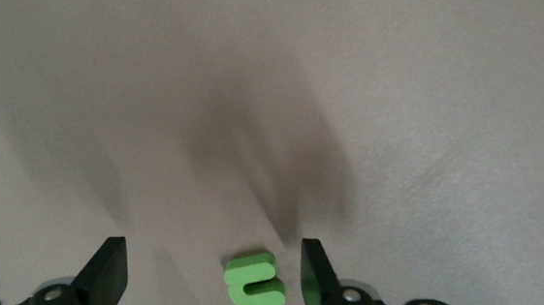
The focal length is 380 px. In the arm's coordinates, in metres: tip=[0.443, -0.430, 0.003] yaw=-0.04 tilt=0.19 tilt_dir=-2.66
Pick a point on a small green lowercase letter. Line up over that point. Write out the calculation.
Small green lowercase letter: at (255, 281)
Going straight down, the gripper lands at: (218, 253)
Gap right in the image ≈ 0.017 m
Gap up in the image ≈ -0.013 m
Image right, in the arm's axes = (cos(yaw), sin(yaw)) = (cos(-0.04), sin(-0.04)) = (0.999, -0.040)
Image up, in the arm's axes = (-sin(yaw), cos(yaw)) = (0.040, 0.999)
Move = gap right × image right + gap up × image up = 0.017 × (0.999, -0.040) + (-0.013) × (0.040, 0.999) = (0.016, -0.014) m
Goal = tip + move = (0.443, -0.430) + (0.016, -0.014) = (0.459, -0.444) m
Distance to move = √(0.016² + (-0.014)²) = 0.021 m
Already lined up (within 0.02 m)? 0.021 ≥ 0.02, so no
